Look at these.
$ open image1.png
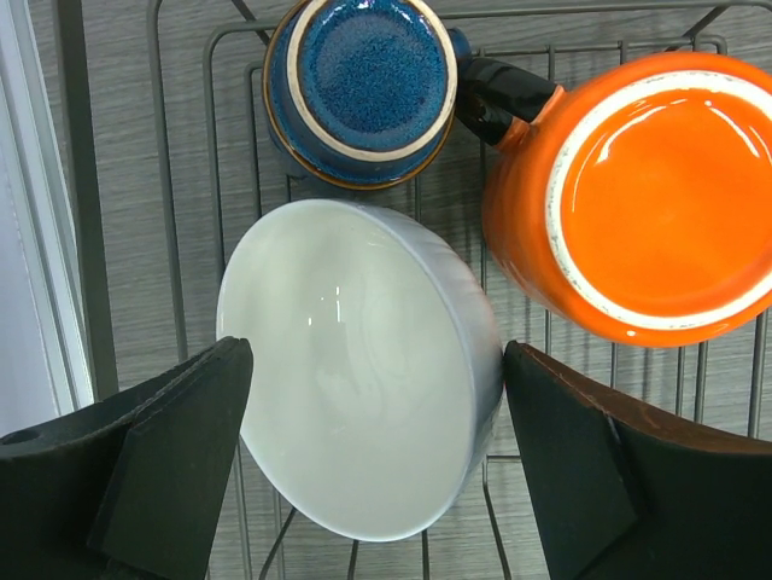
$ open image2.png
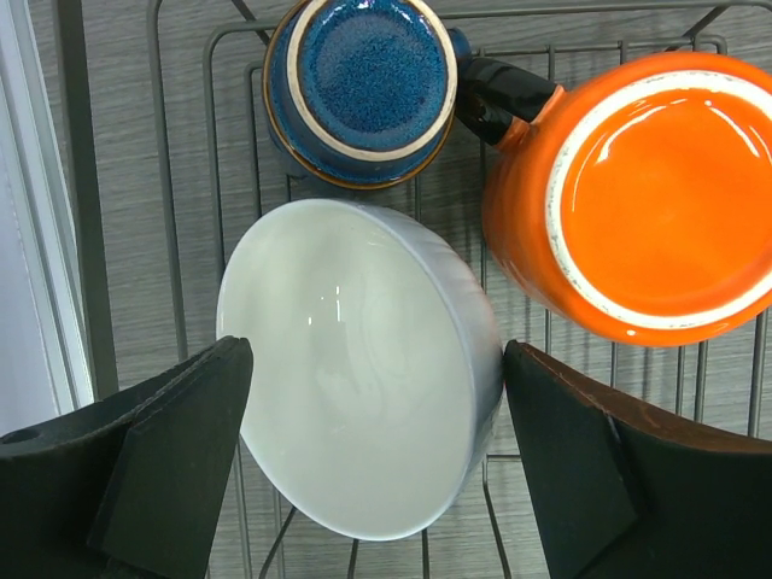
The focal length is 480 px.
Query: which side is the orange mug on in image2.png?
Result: Right.
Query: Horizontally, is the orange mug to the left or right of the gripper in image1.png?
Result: Right.
